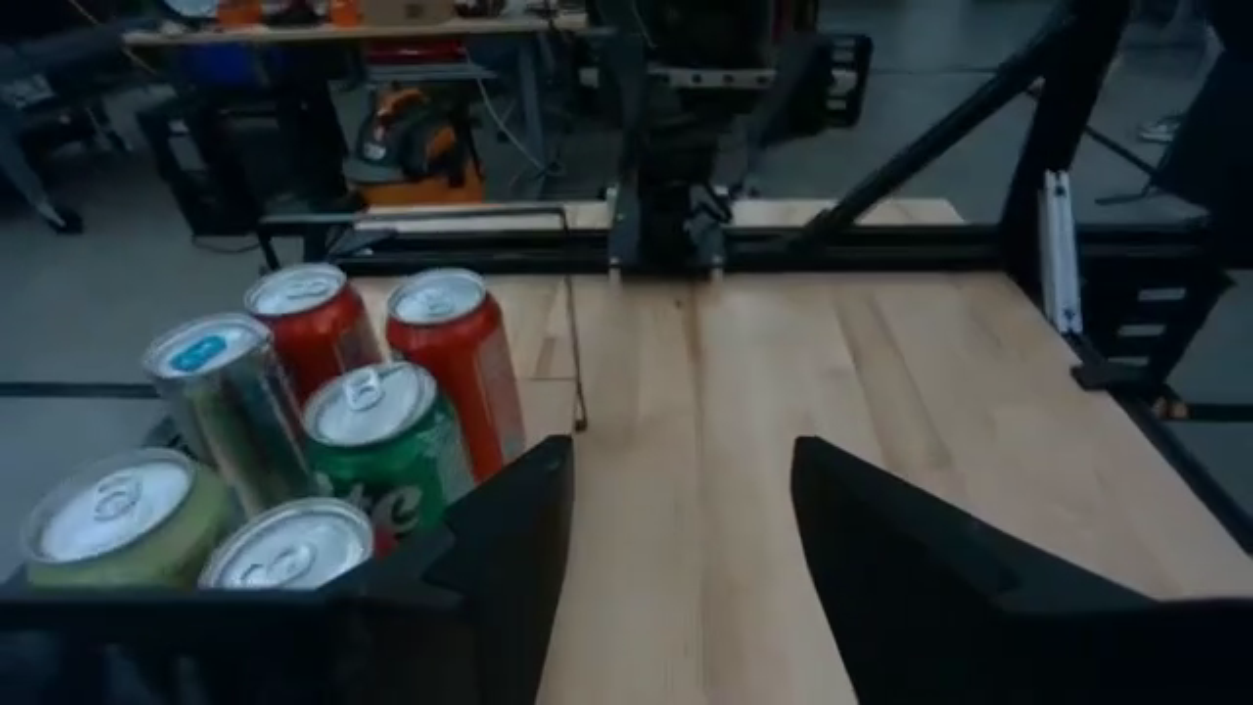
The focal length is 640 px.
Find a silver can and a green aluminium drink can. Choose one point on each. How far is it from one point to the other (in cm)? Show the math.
Silver can: pixel (210, 363), depth ≈ 28.2 cm
Green aluminium drink can: pixel (388, 463), depth ≈ 25.8 cm
Gap in the image plane ≈ 9.9 cm
Depth gap = 28.2 - 25.8 = 2.4 cm
Distance = sqrt(gap in the image plane^2 + depth gap^2) = sqrt(9.9^2 + 2.4^2) = 10.2 cm
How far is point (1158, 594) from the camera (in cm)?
36.9
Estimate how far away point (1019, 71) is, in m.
0.550
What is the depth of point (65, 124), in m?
3.127
